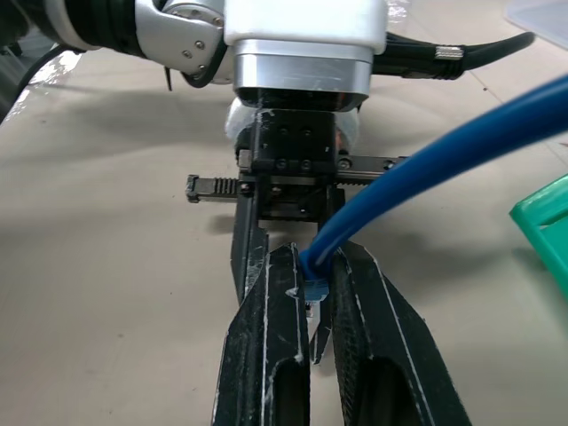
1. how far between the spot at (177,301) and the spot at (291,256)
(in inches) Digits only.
3.8
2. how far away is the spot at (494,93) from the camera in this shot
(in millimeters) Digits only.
260
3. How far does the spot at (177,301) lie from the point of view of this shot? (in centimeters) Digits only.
15.9
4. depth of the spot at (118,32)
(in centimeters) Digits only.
18.4
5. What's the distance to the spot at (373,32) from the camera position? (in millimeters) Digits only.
96
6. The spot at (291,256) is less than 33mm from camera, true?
No
